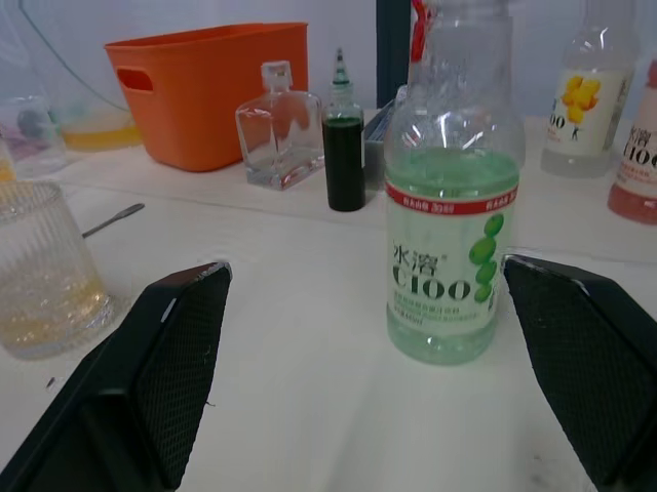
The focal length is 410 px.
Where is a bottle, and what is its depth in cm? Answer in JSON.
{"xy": [455, 137], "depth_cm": 16.5}
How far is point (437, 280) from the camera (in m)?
0.197
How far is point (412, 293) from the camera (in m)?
0.207
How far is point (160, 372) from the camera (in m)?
0.063
